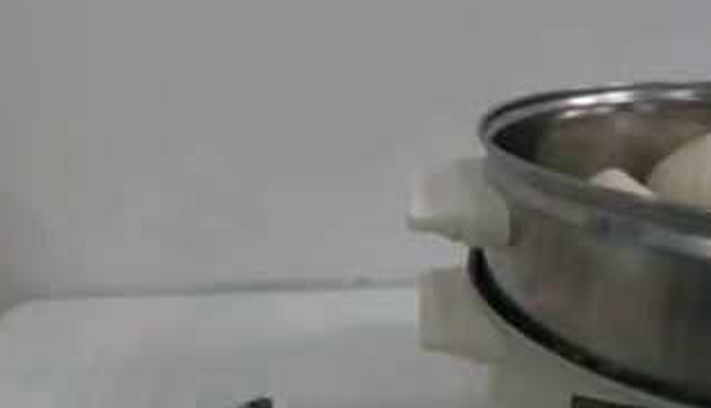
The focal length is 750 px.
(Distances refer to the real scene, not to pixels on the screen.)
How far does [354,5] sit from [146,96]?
0.656 feet

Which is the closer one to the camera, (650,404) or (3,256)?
(650,404)

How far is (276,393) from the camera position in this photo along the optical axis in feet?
1.80

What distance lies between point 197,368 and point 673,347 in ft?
1.35

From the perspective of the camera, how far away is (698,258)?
243mm

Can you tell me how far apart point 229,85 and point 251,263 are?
6.65 inches

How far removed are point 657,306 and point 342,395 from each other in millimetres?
324

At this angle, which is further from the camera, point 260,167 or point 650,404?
point 260,167

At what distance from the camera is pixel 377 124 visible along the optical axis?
2.239 feet

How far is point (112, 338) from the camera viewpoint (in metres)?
0.64

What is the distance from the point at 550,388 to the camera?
31.1cm

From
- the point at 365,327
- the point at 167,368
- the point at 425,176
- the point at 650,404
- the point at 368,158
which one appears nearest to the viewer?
the point at 650,404

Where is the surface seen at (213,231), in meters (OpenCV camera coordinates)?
(-0.134, 0.026, 0.712)

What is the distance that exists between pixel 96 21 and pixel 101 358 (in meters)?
0.29

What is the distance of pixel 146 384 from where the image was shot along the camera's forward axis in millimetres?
565

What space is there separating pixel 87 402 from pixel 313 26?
355 mm

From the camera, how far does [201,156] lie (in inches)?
27.21

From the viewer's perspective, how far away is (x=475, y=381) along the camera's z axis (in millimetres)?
553

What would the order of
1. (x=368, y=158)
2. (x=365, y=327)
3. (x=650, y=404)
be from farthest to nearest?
(x=368, y=158) → (x=365, y=327) → (x=650, y=404)

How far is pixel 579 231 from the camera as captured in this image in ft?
0.91

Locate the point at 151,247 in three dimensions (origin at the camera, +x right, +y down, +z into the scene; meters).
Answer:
(-0.193, 0.042, 0.716)

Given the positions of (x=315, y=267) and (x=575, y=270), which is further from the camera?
(x=315, y=267)

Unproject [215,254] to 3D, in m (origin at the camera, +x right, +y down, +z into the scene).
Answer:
(-0.133, 0.048, 0.719)
